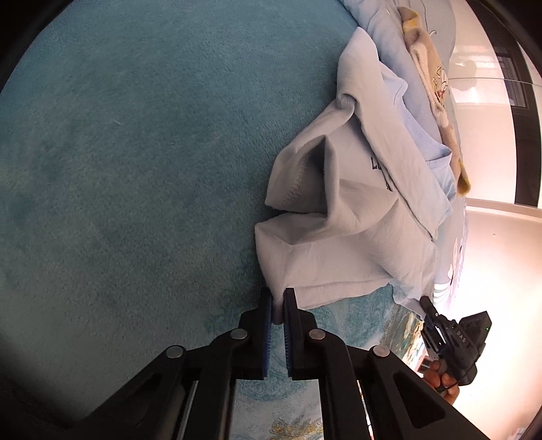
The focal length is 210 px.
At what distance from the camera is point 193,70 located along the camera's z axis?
3.43 inches

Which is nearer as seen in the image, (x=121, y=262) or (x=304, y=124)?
(x=121, y=262)

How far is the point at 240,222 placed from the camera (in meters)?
0.121

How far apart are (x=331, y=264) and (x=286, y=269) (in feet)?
0.156

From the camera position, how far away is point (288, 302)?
10.4 cm

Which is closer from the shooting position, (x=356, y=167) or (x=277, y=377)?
(x=277, y=377)

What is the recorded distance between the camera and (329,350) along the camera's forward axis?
0.064 m

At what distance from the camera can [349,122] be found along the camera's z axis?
167 millimetres

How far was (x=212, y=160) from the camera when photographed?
106 millimetres

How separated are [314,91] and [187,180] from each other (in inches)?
5.29

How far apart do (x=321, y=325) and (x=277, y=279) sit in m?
0.083

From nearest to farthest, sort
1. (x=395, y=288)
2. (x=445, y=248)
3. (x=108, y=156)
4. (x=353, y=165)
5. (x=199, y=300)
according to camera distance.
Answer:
(x=108, y=156) → (x=199, y=300) → (x=353, y=165) → (x=395, y=288) → (x=445, y=248)

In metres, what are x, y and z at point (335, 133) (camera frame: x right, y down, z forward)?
(0.052, -0.090, 0.158)

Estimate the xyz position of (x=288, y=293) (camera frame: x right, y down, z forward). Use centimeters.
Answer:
(0.8, 3.2, 11.3)

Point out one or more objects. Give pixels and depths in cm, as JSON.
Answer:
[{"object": "pale blue garment", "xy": [352, 202], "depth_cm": 12.3}]

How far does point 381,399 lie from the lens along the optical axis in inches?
1.70

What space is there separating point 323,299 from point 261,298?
0.233 feet

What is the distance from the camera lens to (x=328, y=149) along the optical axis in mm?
99
